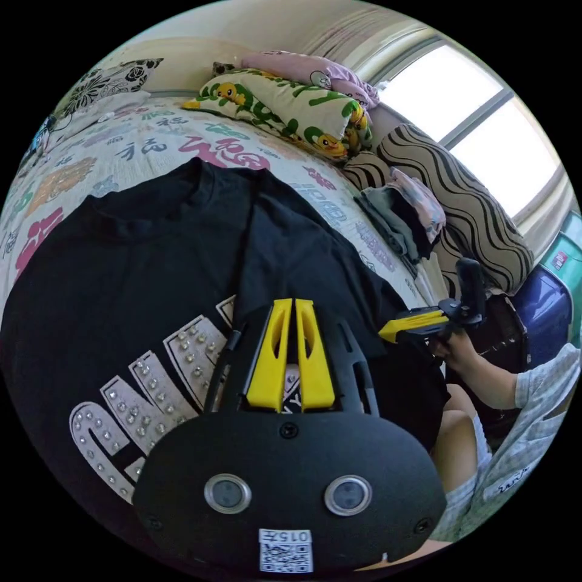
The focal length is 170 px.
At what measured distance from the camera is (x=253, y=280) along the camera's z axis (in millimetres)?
153

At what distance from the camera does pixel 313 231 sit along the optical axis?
8.83 inches

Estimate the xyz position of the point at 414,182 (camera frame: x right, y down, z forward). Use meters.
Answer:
(0.415, -0.398, 0.418)

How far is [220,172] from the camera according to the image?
19.5 cm

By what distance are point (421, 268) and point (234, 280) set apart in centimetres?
59.5

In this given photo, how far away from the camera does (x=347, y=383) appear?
0.07 meters

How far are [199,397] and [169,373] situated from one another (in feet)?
0.09

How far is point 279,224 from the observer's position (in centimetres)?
20.3

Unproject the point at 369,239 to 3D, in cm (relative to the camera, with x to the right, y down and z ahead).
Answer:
(18.6, -14.6, 38.8)

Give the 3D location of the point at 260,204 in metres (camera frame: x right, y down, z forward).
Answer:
(-0.046, -0.123, 0.204)

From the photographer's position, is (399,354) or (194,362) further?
(399,354)

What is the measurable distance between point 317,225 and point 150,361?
24.6cm

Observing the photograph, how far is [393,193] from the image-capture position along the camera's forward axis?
45.0 cm

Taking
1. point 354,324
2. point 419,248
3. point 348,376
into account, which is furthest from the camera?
point 419,248

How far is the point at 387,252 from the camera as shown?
42.2 centimetres

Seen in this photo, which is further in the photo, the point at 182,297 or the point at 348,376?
the point at 182,297

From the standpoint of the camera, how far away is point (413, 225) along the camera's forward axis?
1.446ft

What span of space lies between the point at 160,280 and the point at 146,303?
22mm

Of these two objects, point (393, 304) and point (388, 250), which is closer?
point (393, 304)

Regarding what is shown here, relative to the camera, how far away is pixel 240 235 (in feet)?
0.56

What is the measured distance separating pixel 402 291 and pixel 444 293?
1.441 ft

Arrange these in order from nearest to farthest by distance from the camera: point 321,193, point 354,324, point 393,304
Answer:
point 354,324 < point 393,304 < point 321,193

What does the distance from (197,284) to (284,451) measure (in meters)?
0.13
